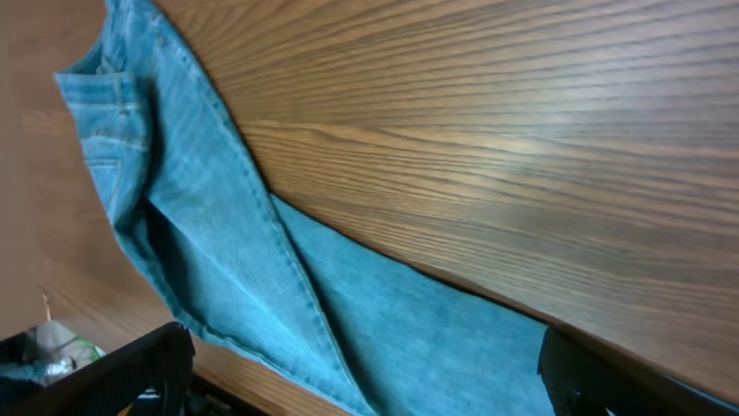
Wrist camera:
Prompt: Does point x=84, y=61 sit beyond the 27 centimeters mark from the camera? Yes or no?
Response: Yes

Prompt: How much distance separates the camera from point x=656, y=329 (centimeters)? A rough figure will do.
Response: 26 centimeters

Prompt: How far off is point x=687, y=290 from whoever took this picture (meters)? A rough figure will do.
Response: 0.25 meters

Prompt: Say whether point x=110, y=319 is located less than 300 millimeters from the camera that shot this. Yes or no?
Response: No

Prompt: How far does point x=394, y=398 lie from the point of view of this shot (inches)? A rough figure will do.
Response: 15 inches

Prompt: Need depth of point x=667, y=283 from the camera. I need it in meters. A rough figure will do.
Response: 0.25 meters

